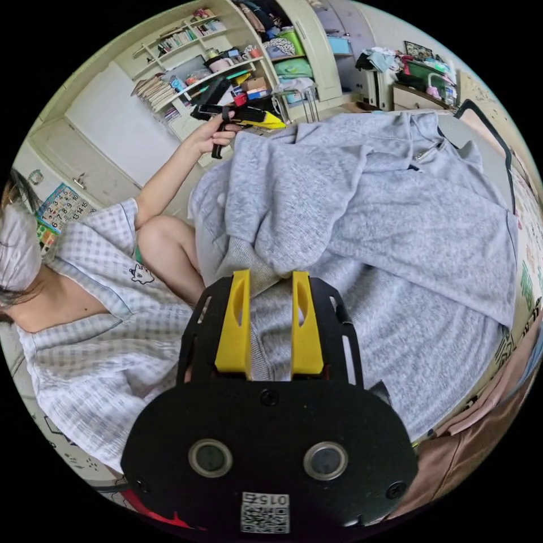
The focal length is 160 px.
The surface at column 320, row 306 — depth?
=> That's 8.6 centimetres.
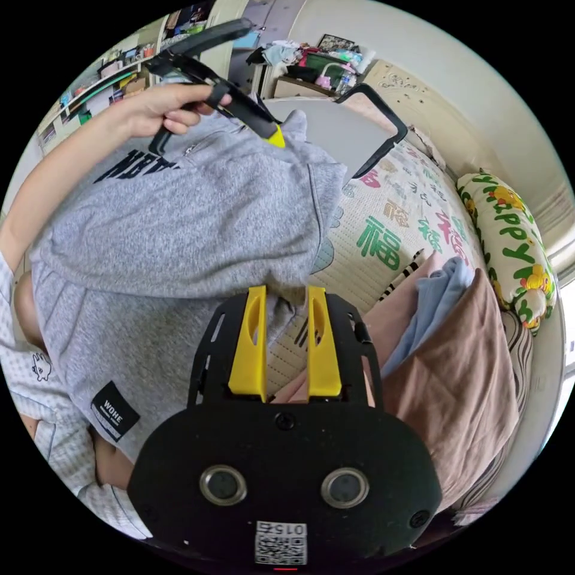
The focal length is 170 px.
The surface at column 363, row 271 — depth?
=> That's 23.7 centimetres.
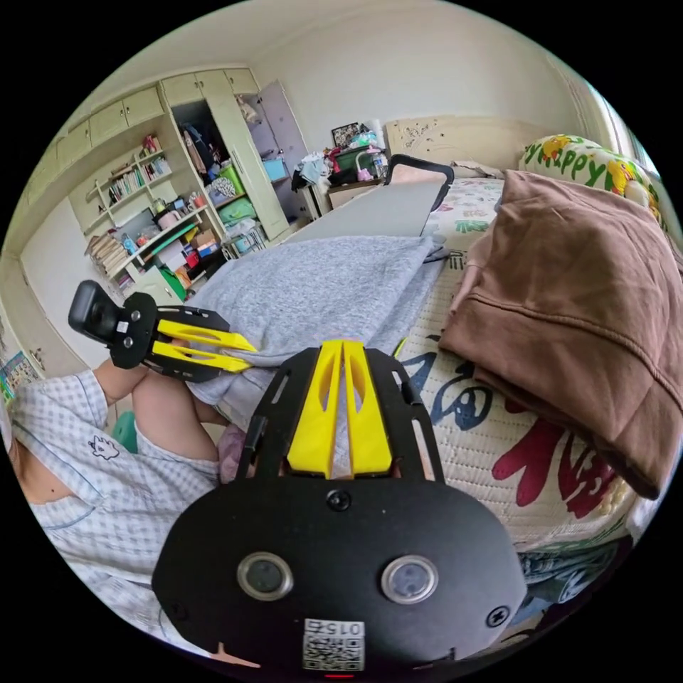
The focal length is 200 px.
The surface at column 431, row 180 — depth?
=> That's 107.3 centimetres.
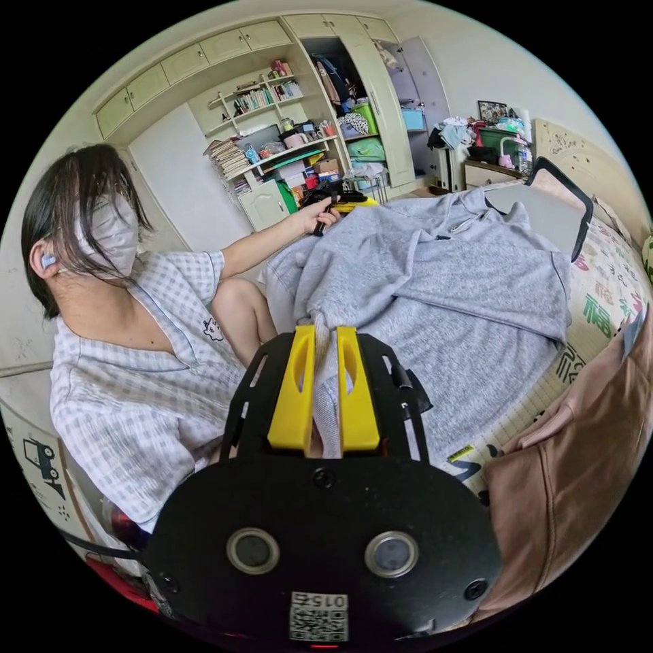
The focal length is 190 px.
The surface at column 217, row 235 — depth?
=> That's 212.2 centimetres.
